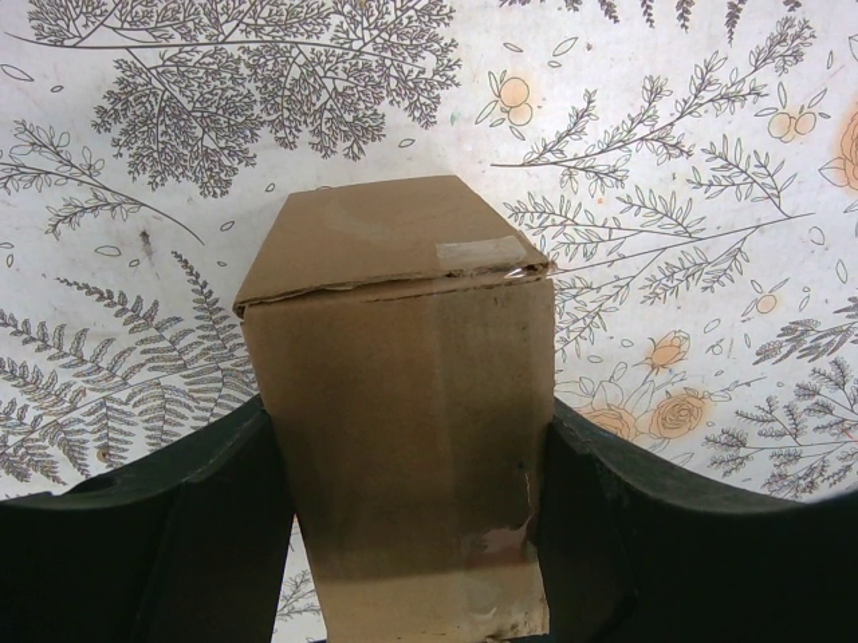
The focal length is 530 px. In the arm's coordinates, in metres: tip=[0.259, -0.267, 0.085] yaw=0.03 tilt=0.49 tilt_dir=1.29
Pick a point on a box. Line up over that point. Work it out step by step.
Box: pixel (402, 389)
Spot straight below the gripper: (413, 389)
Offset right in the picture ≈ -0.007 m
Offset up in the picture ≈ 0.021 m
Picture right, in the arm's axes = (cos(yaw), sin(yaw)) = (cos(0.03), sin(0.03)) = (1.000, 0.030)
Picture up, in the arm's axes = (-sin(yaw), cos(yaw)) = (-0.030, 1.000)
Move = offset right × picture right + offset up × picture up = -0.007 × (1.000, 0.030) + 0.021 × (-0.030, 1.000) = (-0.008, 0.021) m
Goal = tip + move = (0.259, -0.267) + (-0.008, 0.021) = (0.251, -0.246) m
Distance to move = √((-0.008)² + 0.021²) = 0.022 m
Lined up already (within 0.02 m)? 0.022 ≥ 0.02, so no
